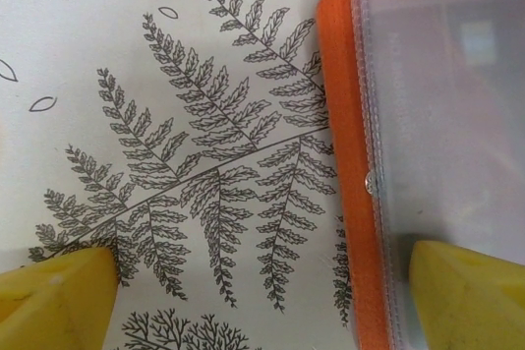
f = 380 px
<question>Starting from the current fingertip position, how should the arm move in the gripper frame to reach the card holder at x=340, y=133? Roughly is fine. Say it as you would aloud.</question>
<answer>right by twenty millimetres; up by twenty-seven millimetres; forward by seventeen millimetres</answer>
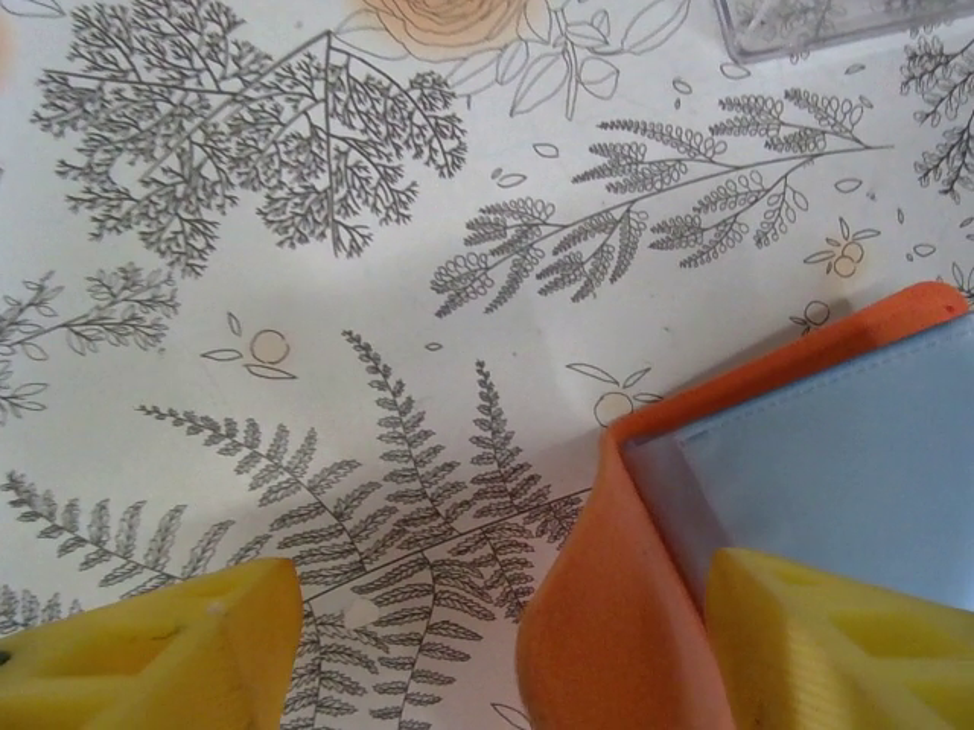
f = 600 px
<question>Starting from the current fingertip position, how should the arm move in the gripper frame to reach the card holder at x=822, y=458? Roughly is fine. Say it as you would aloud.</question>
<answer>right by fifty-eight millimetres; up by eleven millimetres; forward by nineteen millimetres</answer>
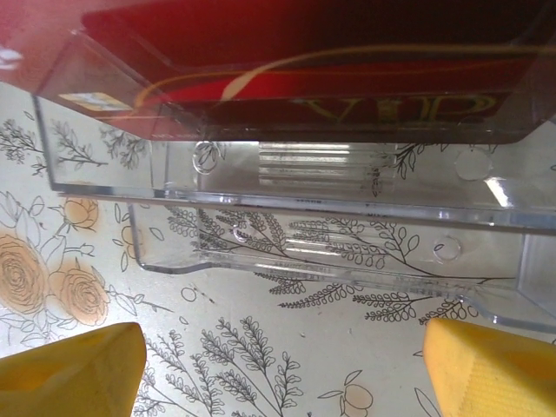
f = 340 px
<question>Starting from the current fingertip position, how should the arm move in the gripper frame to reach the rack at x=330, y=226? Roughly is fine. Say it as you would aloud.</question>
<answer>right by fourteen millimetres; up by twenty-two millimetres; forward by twenty-three millimetres</answer>
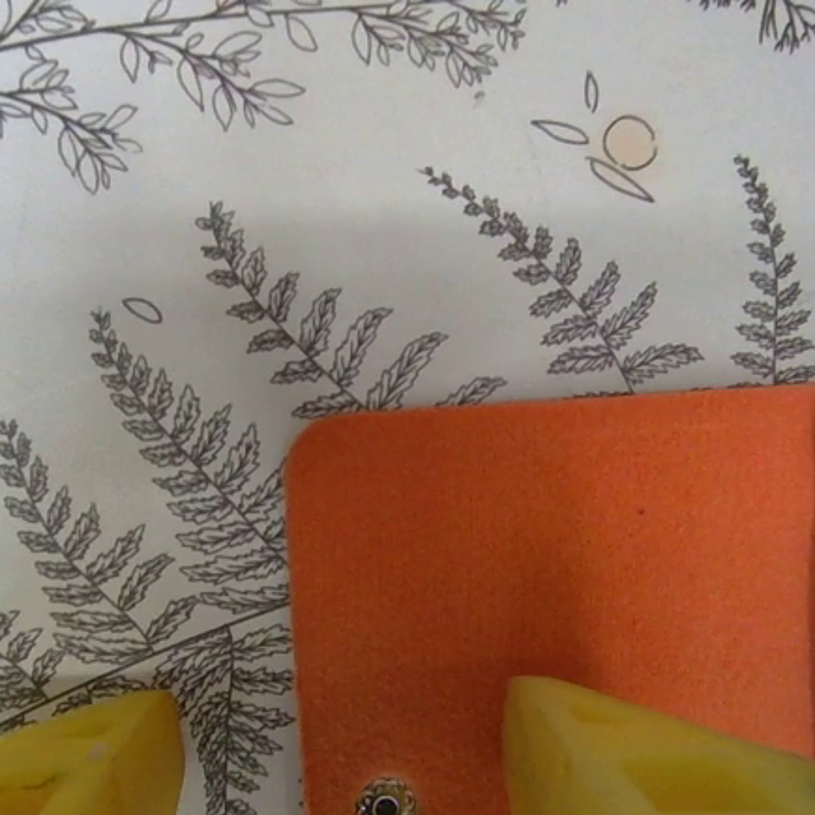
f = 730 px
<question>Starting from the current fingertip position, how should the arm move in the gripper frame to reach the snap button at x=385, y=808? Roughly is fine. Say it as you would aloud.</question>
<answer>right by six millimetres; down by thirteen millimetres; back by three millimetres</answer>
